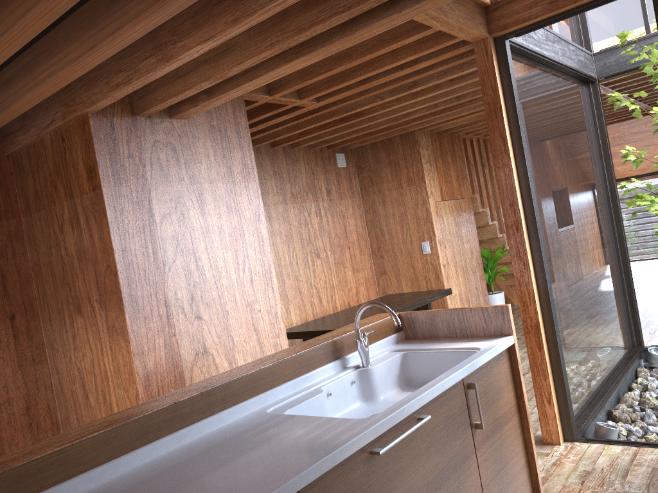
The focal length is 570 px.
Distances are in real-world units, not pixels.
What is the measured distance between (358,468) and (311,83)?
2710 millimetres

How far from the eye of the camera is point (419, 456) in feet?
5.94

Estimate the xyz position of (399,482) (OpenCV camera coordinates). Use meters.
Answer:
(0.18, 0.70, 1.71)

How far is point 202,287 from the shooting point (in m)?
2.92

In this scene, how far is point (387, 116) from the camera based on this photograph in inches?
189

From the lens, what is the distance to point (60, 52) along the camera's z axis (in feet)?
6.74

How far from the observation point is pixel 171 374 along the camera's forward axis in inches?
107

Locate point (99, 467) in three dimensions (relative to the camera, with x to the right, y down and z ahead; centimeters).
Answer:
(-64, 59, 154)

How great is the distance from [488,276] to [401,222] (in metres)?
1.58

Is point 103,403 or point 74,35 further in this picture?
point 103,403

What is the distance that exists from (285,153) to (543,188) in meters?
2.66

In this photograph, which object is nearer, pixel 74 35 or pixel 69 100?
pixel 74 35

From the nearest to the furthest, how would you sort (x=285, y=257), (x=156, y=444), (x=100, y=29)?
(x=156, y=444) → (x=100, y=29) → (x=285, y=257)

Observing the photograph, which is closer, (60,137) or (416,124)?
(60,137)

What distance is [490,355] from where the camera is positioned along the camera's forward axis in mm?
2243

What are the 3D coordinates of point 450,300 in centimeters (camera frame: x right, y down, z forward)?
(115, 52, 585)

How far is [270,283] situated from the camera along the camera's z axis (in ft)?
10.8

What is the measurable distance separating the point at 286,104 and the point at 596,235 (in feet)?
8.30

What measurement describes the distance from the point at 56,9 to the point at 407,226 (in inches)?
184

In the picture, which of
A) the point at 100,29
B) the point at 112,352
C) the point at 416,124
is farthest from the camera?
the point at 416,124

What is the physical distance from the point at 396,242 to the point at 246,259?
3.13 meters

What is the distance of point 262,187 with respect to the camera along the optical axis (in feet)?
16.8

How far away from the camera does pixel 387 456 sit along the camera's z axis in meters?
1.68
